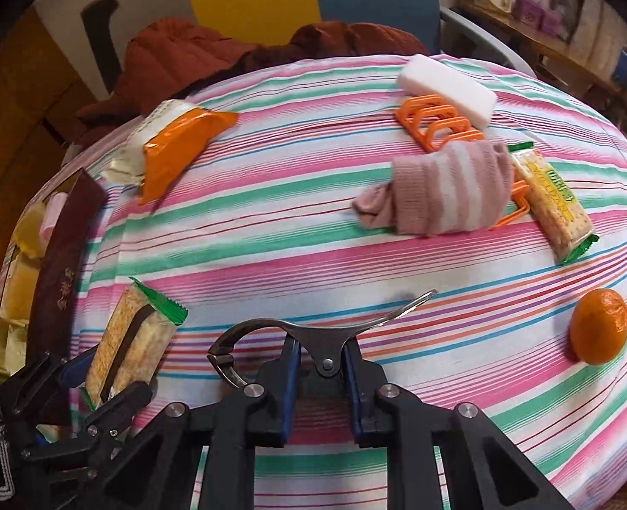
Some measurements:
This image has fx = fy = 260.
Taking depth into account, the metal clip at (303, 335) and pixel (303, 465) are 7.1 cm apart.
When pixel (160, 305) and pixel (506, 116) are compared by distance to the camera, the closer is pixel (160, 305).
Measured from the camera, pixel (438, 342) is 11.9 cm away.
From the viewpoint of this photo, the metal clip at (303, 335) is 11.5 cm away.
